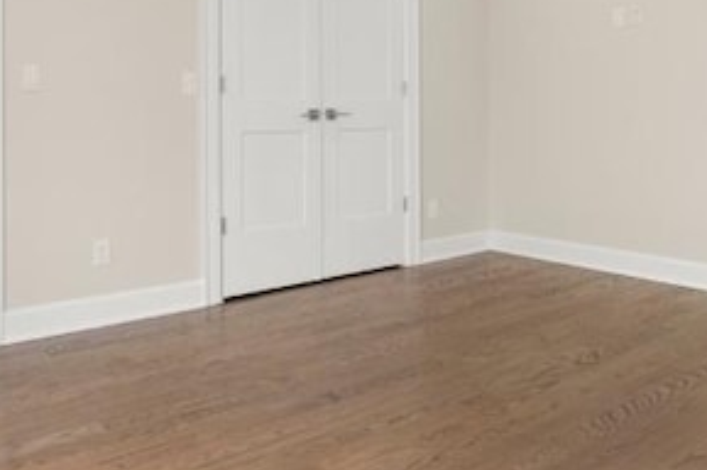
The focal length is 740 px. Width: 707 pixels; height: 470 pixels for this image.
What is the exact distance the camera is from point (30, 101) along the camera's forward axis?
3488mm

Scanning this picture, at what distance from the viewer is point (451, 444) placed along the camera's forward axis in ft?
7.49

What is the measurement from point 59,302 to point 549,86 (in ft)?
9.92

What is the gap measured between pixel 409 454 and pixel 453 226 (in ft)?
9.72

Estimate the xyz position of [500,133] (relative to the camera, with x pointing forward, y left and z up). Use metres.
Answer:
(5.07, -1.04, 0.71)

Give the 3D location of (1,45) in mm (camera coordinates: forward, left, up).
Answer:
(3380, 1472, 829)

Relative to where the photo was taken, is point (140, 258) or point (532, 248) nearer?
point (140, 258)

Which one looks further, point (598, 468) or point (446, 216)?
point (446, 216)

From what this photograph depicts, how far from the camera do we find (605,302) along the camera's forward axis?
3.74m

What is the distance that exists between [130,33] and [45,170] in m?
0.74

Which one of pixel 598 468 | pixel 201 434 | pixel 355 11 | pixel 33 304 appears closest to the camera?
pixel 598 468

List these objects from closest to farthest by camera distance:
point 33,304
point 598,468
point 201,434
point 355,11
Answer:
point 598,468, point 201,434, point 33,304, point 355,11

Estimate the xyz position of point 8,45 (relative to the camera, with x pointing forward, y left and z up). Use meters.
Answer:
(3.40, 1.45, 0.84)

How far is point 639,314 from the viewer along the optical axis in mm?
3488

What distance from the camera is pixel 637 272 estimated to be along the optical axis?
4.23 meters

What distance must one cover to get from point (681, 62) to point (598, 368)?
1994 mm

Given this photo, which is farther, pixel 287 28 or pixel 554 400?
pixel 287 28

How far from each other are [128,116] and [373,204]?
1573 millimetres

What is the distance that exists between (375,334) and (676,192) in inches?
75.2

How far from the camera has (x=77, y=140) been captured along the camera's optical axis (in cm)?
362

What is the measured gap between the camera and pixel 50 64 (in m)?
3.51

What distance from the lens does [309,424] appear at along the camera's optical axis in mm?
2515

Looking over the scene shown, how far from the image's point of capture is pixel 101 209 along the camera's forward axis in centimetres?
374
